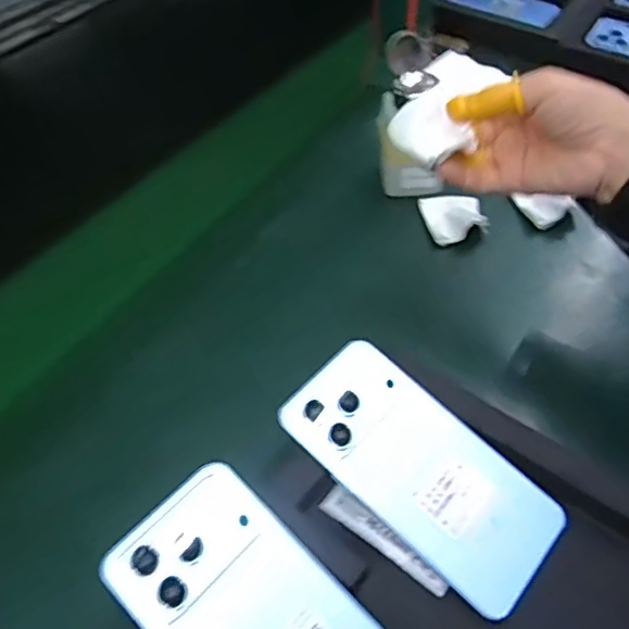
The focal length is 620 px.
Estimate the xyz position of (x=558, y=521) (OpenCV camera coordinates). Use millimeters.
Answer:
(138, 116, 348)

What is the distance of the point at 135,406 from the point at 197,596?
16.2 centimetres

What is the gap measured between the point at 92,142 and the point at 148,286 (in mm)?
802

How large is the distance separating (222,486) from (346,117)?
376 mm

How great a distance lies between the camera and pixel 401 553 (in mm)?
356

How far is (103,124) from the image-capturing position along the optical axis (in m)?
1.181

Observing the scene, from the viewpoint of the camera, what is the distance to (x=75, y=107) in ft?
3.797

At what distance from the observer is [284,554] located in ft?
1.106

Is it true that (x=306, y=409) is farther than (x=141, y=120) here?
No

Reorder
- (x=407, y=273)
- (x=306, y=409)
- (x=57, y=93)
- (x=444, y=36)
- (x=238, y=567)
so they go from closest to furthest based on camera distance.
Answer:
(x=238, y=567) < (x=306, y=409) < (x=407, y=273) < (x=444, y=36) < (x=57, y=93)

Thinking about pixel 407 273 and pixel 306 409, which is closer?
pixel 306 409

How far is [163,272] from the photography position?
0.484m

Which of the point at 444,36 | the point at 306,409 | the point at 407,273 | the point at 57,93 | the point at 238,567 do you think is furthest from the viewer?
the point at 57,93

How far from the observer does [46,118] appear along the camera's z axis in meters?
1.141

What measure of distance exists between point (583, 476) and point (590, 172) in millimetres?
177

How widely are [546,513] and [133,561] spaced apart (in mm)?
222

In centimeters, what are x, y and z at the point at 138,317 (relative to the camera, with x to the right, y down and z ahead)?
(-12.8, 0.1, 47.3)

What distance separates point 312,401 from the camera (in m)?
0.374

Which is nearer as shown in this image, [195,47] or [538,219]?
[538,219]

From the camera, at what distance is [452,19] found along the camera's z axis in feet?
2.265

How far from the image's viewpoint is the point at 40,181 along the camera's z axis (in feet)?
3.814

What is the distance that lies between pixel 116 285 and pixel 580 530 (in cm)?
35.4

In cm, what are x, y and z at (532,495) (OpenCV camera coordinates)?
(12.6, 10.4, 35.7)
